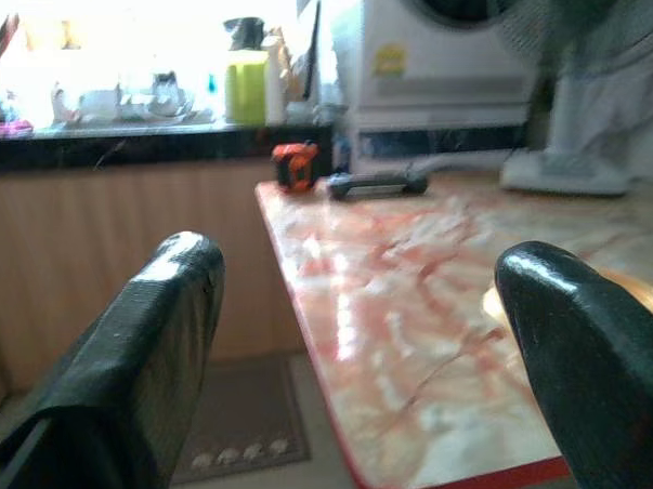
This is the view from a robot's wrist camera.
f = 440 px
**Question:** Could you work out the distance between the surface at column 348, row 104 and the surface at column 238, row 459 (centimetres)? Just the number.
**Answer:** 97.6

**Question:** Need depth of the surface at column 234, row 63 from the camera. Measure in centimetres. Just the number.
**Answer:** 122.6

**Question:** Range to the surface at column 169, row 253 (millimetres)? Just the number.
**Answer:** 92

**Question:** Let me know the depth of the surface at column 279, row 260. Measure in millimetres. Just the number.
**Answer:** 563

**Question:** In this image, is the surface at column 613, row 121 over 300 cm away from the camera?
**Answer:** nope

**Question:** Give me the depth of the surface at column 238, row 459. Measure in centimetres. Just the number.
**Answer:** 117.4

